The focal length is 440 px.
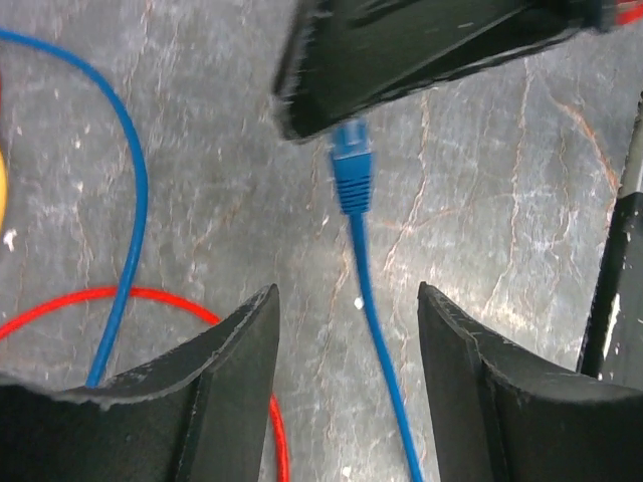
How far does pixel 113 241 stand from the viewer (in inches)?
10.32

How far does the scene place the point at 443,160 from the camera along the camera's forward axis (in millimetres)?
288

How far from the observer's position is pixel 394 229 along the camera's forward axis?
0.277m

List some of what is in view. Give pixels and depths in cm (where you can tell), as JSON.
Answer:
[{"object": "blue cable", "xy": [381, 341]}, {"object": "blue plug", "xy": [355, 171], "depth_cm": 14.3}]

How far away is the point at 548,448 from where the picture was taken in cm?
5.0

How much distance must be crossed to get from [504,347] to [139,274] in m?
0.223

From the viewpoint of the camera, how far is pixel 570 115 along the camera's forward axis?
303 millimetres

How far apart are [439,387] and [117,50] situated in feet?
0.924

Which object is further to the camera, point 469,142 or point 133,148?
point 469,142

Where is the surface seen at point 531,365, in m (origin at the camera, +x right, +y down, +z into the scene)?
(0.040, 0.024, 0.080)

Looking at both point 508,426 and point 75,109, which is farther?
point 75,109

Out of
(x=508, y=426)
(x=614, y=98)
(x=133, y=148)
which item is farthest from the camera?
(x=614, y=98)

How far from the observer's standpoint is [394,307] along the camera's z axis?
0.269 meters

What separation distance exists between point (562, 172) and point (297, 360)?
222 mm

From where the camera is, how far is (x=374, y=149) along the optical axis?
0.285 meters

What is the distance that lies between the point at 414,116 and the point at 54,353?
25.9 cm

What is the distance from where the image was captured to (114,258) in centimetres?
26.0

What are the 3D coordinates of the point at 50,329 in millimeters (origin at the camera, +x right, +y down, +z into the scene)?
(-149, 49, 251)
